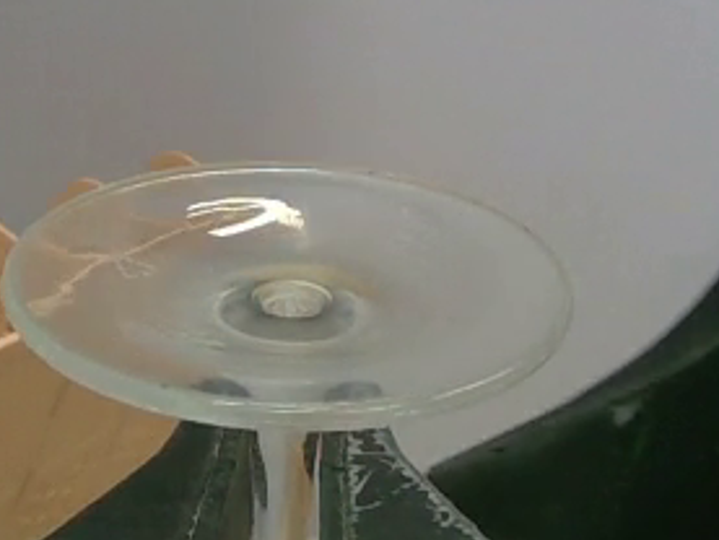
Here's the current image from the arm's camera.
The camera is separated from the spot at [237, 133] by 79.2 cm.
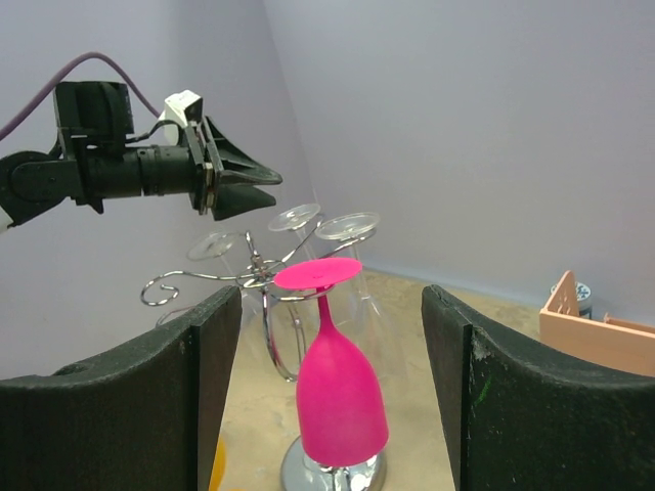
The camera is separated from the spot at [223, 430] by 66.6 cm.
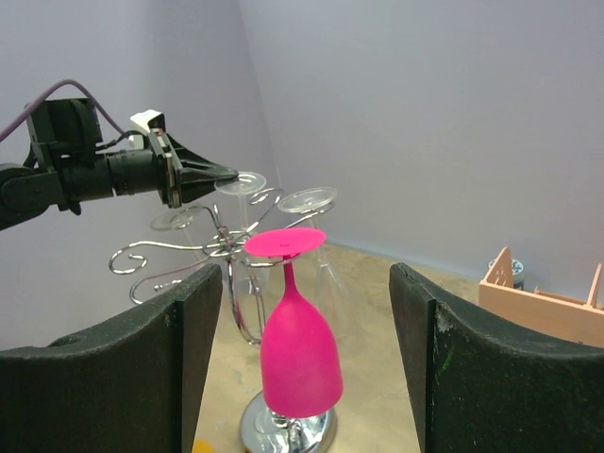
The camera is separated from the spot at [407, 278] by 12.5 cm.
